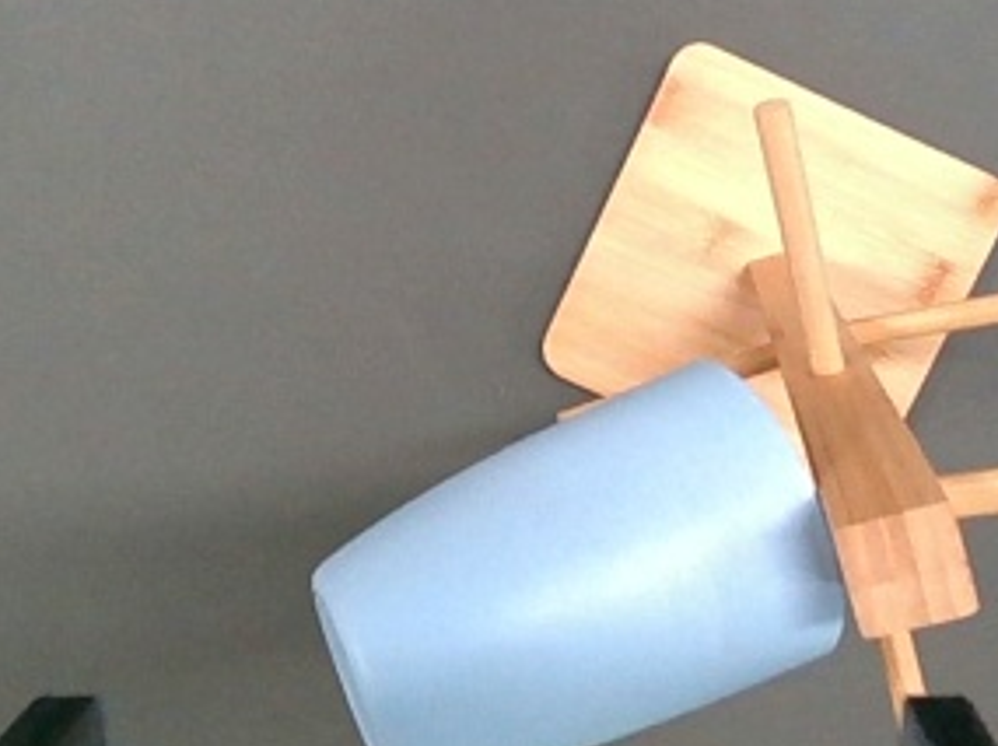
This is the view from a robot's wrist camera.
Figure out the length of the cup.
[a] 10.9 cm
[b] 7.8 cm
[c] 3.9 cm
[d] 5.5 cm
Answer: [a] 10.9 cm
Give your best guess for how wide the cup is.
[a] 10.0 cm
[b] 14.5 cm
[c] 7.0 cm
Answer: [c] 7.0 cm
